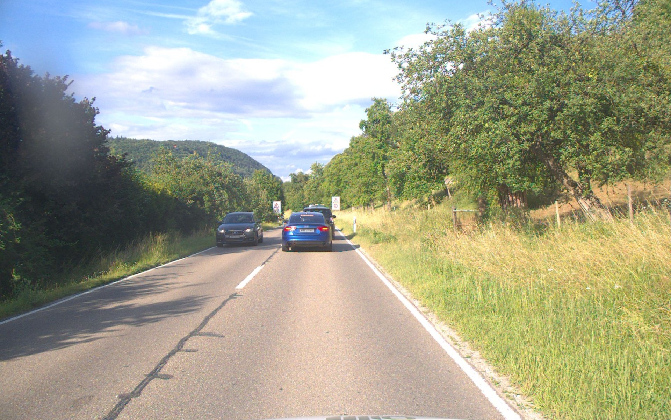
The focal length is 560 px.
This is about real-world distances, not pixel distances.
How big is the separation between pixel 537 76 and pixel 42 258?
1472cm

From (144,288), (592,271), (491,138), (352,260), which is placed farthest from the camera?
(352,260)

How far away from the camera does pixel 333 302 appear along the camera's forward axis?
9.26 meters

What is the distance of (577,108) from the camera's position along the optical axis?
1329 centimetres

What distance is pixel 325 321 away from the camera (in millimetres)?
7593

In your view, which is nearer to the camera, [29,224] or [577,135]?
[577,135]

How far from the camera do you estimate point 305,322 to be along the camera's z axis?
7.60 metres

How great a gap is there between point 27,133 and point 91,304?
1086 cm

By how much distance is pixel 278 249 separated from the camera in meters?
21.5

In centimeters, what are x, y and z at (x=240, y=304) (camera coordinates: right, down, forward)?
(-161, 149, 905)

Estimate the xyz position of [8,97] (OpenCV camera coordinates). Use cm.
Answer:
(-1036, -325, 1756)

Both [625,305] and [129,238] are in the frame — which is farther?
[129,238]

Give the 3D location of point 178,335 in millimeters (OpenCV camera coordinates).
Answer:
(-1945, 1467, 6769)

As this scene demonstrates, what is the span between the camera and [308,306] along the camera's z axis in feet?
28.7

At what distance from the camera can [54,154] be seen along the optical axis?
18.1 meters

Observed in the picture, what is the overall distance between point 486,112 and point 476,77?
176cm

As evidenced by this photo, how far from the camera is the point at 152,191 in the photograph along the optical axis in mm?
31371

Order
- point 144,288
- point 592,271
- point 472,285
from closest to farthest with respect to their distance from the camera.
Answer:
1. point 592,271
2. point 472,285
3. point 144,288

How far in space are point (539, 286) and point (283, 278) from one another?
20.4 ft

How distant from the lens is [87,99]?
20189 mm

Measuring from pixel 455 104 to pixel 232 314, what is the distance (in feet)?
27.0

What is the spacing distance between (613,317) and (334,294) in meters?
5.05

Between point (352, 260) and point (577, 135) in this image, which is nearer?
point (577, 135)
